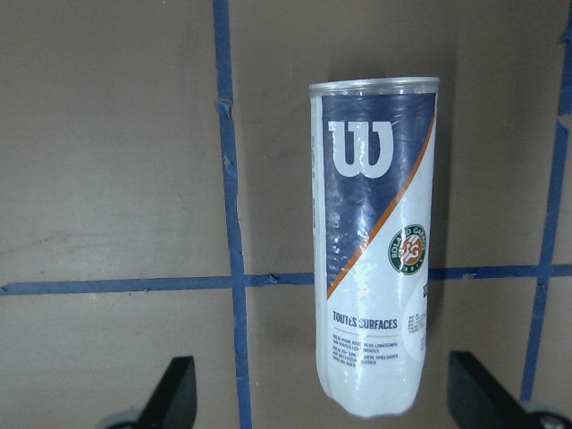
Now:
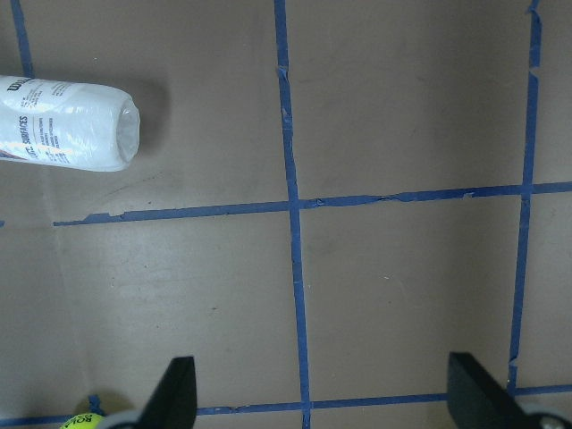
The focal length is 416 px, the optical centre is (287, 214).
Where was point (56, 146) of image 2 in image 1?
out of view
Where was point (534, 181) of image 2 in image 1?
[554, 261]
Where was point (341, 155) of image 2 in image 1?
[303, 219]
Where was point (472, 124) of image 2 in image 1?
[478, 186]
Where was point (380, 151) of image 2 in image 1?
hidden
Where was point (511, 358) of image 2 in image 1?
out of view
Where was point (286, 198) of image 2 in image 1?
[228, 273]
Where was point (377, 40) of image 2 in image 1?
[356, 69]
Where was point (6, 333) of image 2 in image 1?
out of view
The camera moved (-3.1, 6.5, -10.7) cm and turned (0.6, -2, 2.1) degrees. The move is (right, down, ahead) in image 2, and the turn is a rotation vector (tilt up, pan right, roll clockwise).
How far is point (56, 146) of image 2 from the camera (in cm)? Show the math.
Same point in image 1: out of view, so can't triangulate
Estimated depth ≈ 34.3 cm
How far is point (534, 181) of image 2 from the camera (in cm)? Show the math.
Same point in image 1: (554, 261)
Lens distortion: small
Without the rotation = (554, 261) rotated by (-0.6, 2, -2.1) degrees = (577, 256)
Disparity in y = 256 − 181 = 75 px
Pixels from centre = 256 − 214 = 42 px
Depth = (focal length × move down − pixels from centre × move ahead) / disparity = (416 × 6.5 − 42 × (-10.7)) / 75 = (2704 − (-449.4)) / 75 = 3153.4 / 75 = 42.0 cm
